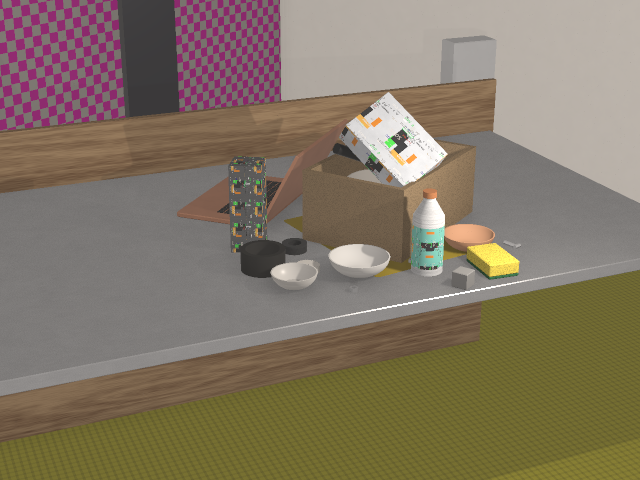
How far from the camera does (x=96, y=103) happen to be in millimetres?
4741

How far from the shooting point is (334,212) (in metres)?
2.38

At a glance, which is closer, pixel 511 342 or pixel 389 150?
pixel 389 150

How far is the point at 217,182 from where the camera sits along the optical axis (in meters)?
2.83

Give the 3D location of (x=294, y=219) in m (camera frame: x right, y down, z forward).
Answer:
(-0.062, -0.050, 2.575)

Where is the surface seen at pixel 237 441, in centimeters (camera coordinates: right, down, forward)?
(-23.5, 57.5, 300.5)

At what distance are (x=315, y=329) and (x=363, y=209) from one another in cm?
37.6

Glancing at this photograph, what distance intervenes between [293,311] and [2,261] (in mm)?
696

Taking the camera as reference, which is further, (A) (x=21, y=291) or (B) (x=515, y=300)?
(B) (x=515, y=300)

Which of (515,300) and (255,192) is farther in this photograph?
(515,300)

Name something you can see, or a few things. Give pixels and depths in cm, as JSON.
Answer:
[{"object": "box", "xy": [247, 200], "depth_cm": 233.1}, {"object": "bowl", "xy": [294, 275], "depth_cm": 224.3}]

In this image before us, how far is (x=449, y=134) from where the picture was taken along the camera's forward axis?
3241 millimetres

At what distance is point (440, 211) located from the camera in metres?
2.23

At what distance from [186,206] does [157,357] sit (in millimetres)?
738

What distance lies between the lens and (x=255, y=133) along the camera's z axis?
2.98 meters

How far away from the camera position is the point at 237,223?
2.35 metres

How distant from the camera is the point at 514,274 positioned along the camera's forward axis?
2262 mm

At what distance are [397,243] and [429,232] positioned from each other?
115 mm
